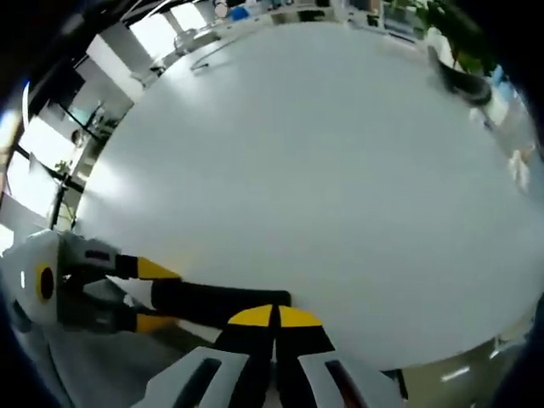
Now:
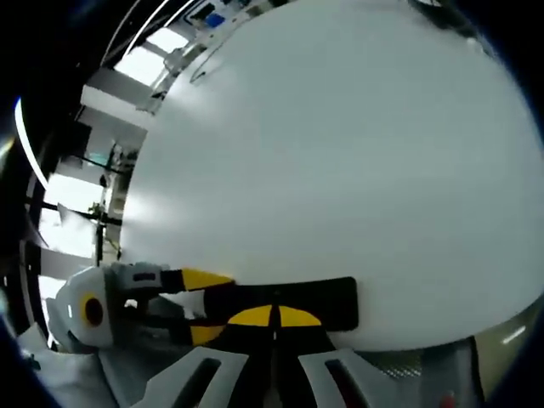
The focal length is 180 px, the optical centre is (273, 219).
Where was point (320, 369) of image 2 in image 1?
on the gripper
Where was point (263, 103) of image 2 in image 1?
[252, 115]
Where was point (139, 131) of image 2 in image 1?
[126, 100]
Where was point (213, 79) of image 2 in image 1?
[215, 74]
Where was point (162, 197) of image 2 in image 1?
[130, 177]
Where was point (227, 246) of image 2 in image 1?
[182, 241]
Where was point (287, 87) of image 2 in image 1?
[279, 106]
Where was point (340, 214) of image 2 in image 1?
[293, 236]
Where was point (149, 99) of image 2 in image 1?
[146, 70]
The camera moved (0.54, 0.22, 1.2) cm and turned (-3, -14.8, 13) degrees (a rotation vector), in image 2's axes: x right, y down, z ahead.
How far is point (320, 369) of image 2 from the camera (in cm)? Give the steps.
Match in image 1: it moves with the camera, so can't triangulate
Depth by eye ~ 4.5 cm
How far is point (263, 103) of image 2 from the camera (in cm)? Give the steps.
Match in image 1: (252, 115)
Lens distortion: too large to triangulate
Depth by eye ~ 20.0 cm
